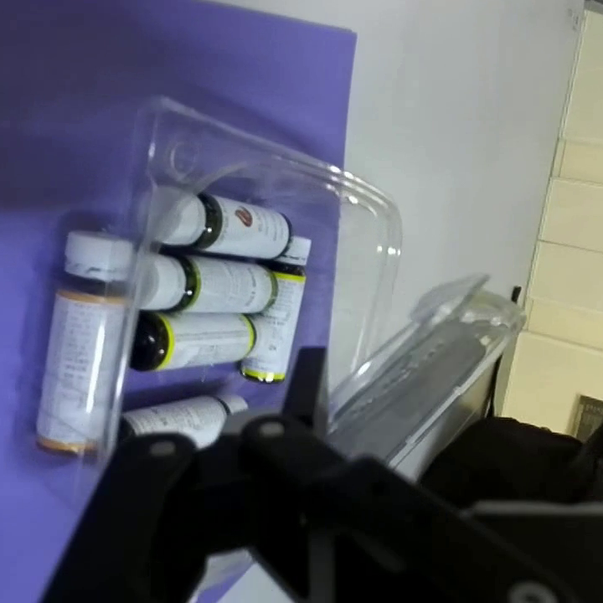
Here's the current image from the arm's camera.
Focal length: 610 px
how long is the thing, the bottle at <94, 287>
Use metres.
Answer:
0.076
